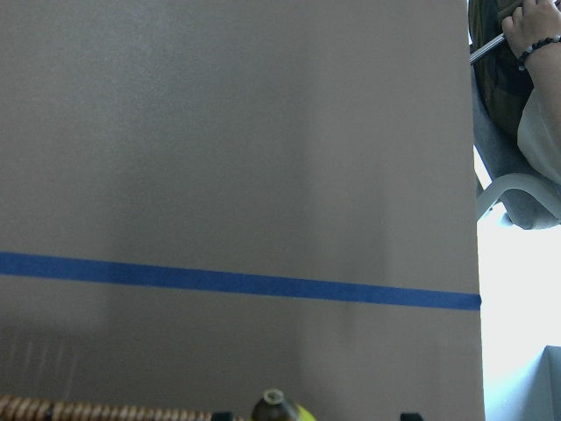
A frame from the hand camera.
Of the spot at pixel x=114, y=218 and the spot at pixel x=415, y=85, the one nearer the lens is the spot at pixel x=114, y=218.
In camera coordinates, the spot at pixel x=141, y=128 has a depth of 21.2 cm.
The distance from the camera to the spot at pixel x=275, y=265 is 22.0 cm.
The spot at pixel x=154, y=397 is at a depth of 19.0 cm.
